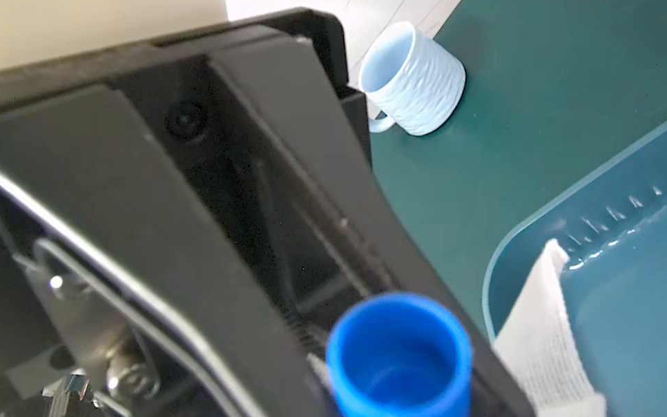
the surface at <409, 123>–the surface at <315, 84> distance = 44.9 centimeters
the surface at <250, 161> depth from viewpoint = 8.6 centimeters
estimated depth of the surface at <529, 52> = 46.0 centimeters
